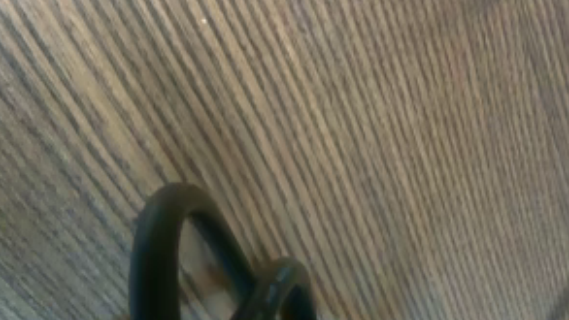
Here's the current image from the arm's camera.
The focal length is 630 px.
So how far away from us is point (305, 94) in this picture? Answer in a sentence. In this image, the depth of point (305, 94) is roughly 13.8 cm.
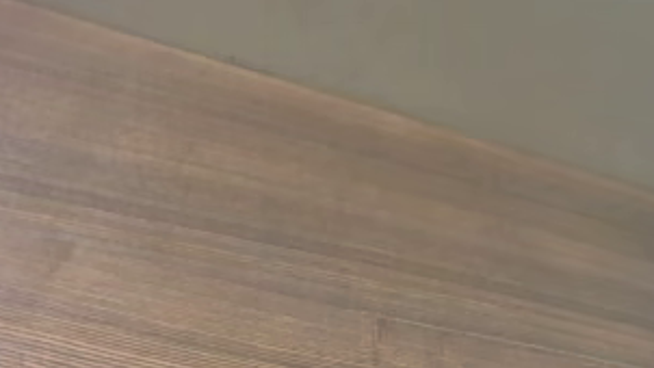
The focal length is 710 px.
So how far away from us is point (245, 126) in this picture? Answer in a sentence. In this image, the depth of point (245, 126) is roughly 52.6 cm.
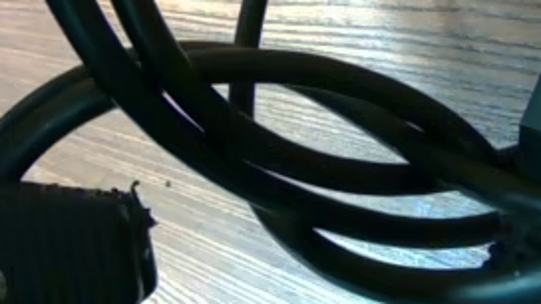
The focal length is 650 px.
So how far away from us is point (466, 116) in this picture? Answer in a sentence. In this image, the depth of point (466, 116) is roughly 15.5 cm.
